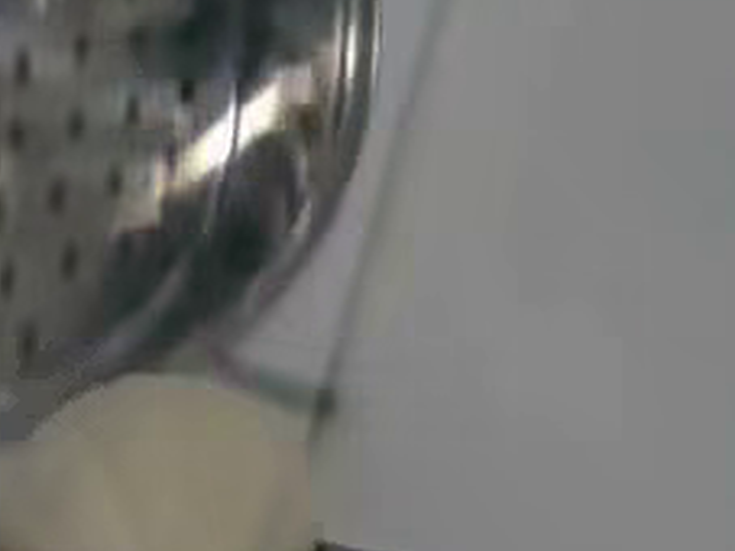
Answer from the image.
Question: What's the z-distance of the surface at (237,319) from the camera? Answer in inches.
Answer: 12.7 inches

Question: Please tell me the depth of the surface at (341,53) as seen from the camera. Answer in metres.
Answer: 0.362 metres

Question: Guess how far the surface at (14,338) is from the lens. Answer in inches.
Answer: 12.9 inches

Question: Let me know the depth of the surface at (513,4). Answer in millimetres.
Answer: 693 millimetres

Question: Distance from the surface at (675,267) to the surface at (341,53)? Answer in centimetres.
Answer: 43.0 centimetres

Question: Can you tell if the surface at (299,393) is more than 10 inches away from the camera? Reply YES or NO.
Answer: YES

